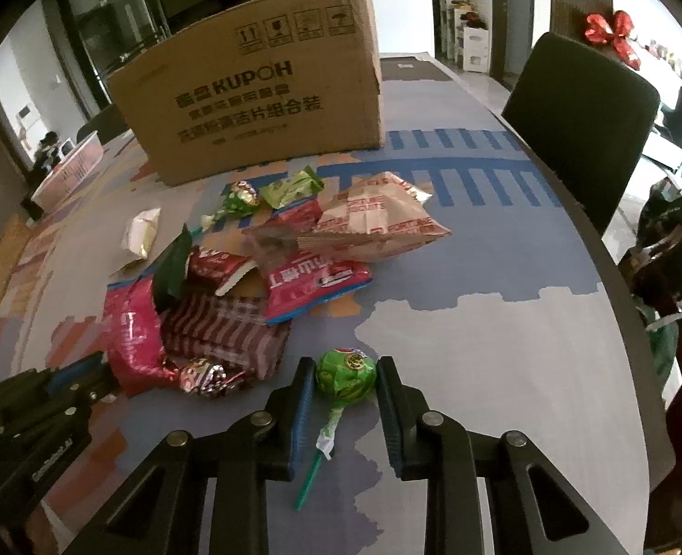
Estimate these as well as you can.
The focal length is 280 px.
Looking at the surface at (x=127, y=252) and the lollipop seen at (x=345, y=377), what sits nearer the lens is the lollipop seen at (x=345, y=377).
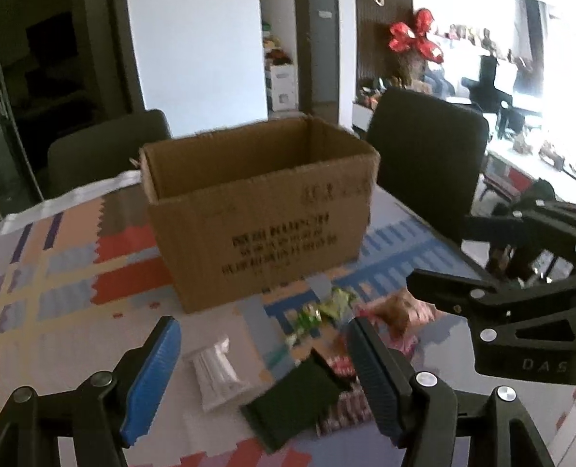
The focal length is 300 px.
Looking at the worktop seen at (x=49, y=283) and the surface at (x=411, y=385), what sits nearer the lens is the surface at (x=411, y=385).
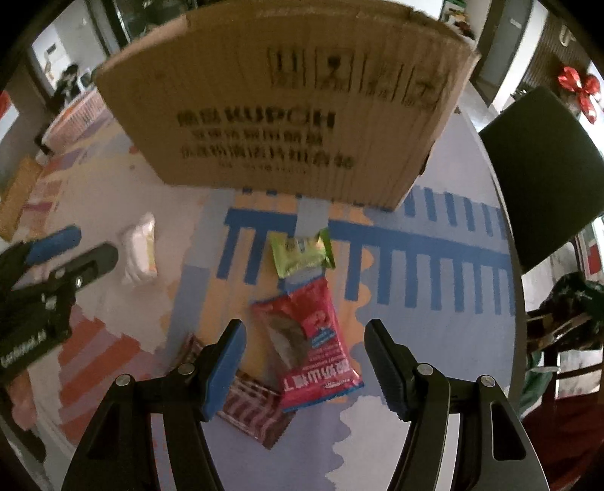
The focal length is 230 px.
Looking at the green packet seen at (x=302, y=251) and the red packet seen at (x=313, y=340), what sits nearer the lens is the red packet.
